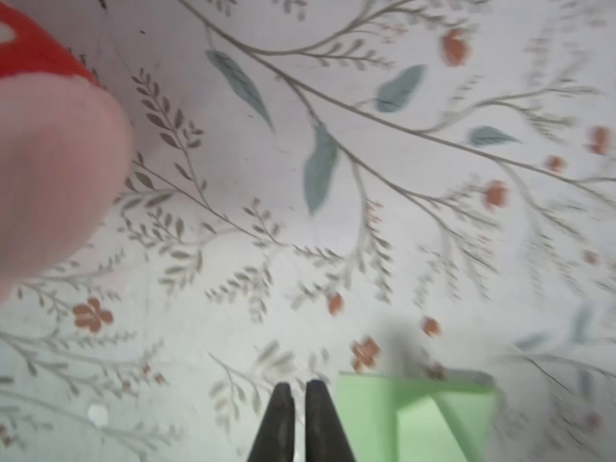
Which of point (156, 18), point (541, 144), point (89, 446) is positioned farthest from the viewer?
point (541, 144)

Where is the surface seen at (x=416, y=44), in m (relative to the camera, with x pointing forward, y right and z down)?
(0.147, 0.050, -0.082)

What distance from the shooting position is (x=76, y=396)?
0.137 meters

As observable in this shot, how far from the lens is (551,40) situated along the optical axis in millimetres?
163

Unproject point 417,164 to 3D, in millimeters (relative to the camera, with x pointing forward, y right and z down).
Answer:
(157, 53, -30)

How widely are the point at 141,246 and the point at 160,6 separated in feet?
0.293

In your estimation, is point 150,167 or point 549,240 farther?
point 549,240

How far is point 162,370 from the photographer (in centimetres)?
14.4

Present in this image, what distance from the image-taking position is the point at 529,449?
205 mm

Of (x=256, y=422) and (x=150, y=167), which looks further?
(x=256, y=422)

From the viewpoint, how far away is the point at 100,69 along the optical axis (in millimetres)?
120

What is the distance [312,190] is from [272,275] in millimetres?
41

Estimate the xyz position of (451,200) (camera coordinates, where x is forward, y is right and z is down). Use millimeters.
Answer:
(165, 73, -15)

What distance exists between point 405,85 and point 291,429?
0.454 feet

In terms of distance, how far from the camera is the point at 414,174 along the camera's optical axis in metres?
0.157

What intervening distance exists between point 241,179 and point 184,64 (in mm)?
48

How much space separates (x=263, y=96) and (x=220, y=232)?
0.189 feet

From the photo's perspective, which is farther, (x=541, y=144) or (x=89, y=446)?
(x=541, y=144)

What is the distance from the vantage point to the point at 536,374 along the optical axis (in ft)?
0.644

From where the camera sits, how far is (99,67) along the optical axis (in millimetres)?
120

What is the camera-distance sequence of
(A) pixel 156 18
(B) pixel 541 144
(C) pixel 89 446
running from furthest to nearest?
(B) pixel 541 144 → (C) pixel 89 446 → (A) pixel 156 18

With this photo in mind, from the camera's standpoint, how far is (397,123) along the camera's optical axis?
15.1 cm

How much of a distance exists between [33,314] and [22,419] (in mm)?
43
